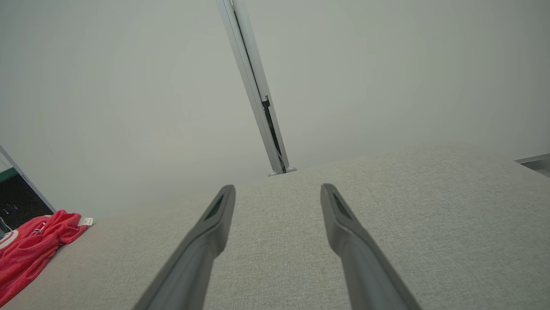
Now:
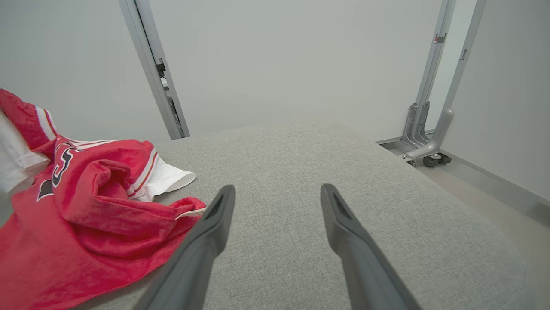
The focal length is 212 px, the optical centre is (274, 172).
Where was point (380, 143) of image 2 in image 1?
[523, 161]
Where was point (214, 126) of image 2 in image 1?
[311, 153]
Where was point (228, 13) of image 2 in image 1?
[329, 41]
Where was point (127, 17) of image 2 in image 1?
[239, 63]
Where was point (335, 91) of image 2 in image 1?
[456, 104]
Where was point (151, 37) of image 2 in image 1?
[257, 78]
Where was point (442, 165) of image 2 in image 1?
out of view
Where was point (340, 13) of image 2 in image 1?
[460, 14]
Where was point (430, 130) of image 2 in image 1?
out of view
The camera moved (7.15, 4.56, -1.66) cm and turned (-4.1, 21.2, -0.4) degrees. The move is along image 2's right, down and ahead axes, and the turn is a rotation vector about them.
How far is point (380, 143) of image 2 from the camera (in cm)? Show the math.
In image 1: (523, 161)
Lens distortion: too large to triangulate
Depth by eye ≈ 101.4 cm
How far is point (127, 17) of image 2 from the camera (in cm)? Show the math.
In image 1: (239, 63)
Lens distortion: too large to triangulate
Depth by eye ≈ 54.6 cm
